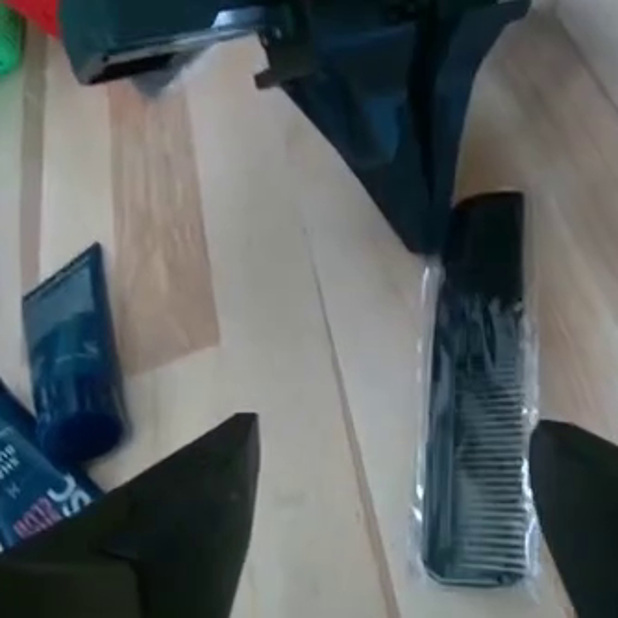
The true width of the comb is 1.1 in.
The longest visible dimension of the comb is 5.0 in.
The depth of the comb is 6.9 in.
